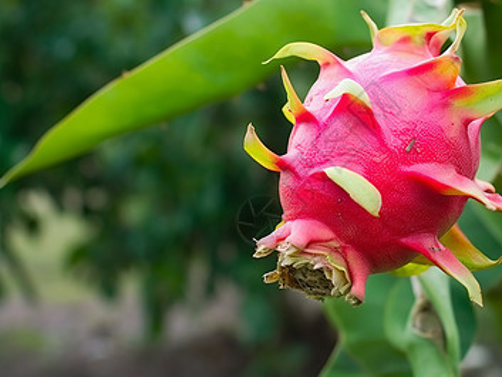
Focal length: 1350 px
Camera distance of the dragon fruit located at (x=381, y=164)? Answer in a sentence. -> It's about 50.2 cm away.
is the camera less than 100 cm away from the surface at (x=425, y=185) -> Yes.
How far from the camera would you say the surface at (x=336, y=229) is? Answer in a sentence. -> I'd estimate 50.0 cm.
